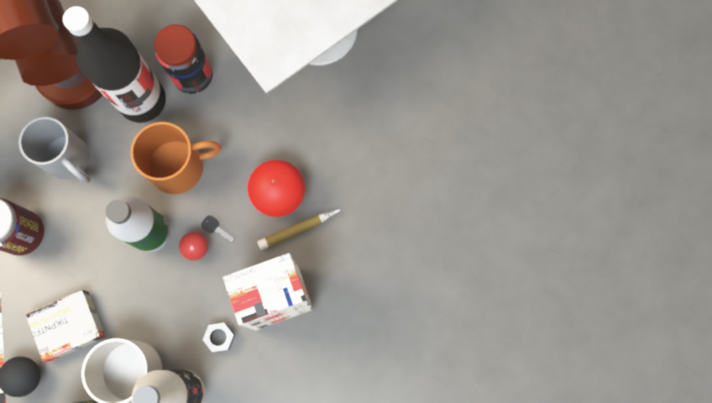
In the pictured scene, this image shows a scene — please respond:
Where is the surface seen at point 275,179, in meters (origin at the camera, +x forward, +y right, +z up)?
(1.164, -0.114, 0.032)

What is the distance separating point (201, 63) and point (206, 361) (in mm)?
433

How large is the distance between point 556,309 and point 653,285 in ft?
0.491

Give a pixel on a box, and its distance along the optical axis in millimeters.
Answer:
(65, 326), 1172 millimeters

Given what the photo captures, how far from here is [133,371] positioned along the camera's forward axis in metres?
1.184

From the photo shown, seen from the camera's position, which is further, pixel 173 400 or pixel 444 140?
pixel 444 140

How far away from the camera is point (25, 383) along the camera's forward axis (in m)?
1.138

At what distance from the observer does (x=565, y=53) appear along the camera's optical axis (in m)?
1.282

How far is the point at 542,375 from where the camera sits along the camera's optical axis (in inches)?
46.65

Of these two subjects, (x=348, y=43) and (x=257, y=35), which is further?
(x=348, y=43)

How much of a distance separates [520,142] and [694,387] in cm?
43.5

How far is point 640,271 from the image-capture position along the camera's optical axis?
121.4 centimetres

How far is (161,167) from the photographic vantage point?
4.081 ft

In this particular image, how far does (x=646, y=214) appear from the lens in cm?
123.1

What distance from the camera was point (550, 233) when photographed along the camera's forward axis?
48.26 inches

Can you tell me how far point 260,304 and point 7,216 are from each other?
381mm

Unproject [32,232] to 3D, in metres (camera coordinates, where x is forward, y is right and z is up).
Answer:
(1.180, -0.466, -0.045)

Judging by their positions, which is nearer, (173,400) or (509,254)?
(173,400)
